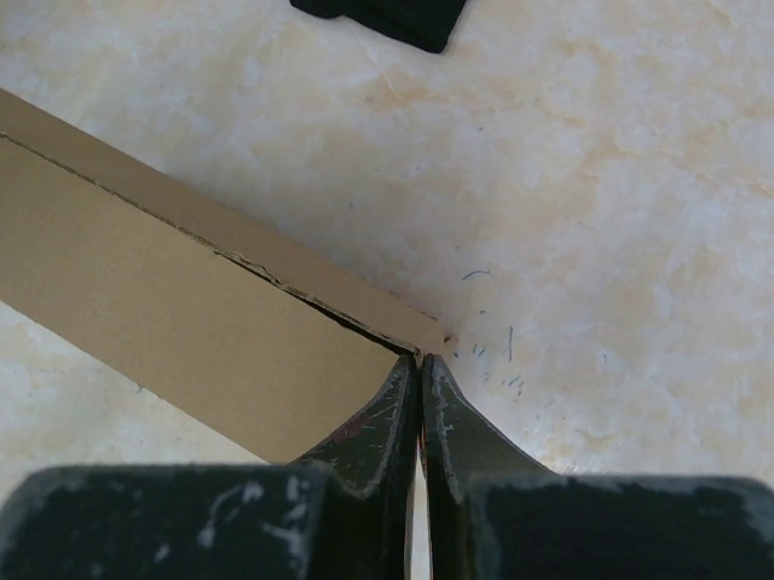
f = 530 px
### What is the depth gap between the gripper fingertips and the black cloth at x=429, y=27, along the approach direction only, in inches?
12.5 inches

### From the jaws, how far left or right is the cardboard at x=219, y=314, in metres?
0.074 metres to the left

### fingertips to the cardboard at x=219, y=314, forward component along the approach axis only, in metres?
0.035 metres

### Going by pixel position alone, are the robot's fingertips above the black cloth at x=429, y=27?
no

